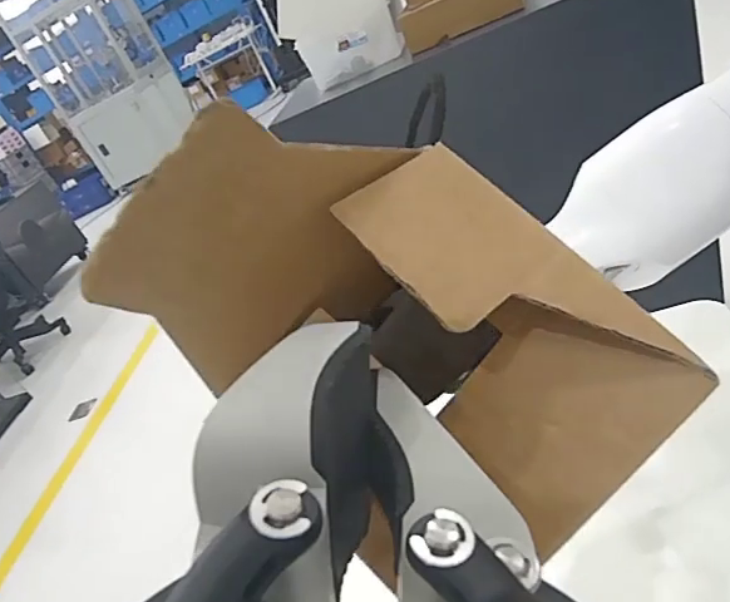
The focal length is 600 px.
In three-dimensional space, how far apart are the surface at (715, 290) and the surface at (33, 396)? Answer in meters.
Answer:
3.00m.
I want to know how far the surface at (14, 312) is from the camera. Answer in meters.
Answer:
3.62m.
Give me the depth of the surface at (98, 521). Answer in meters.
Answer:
1.88m.
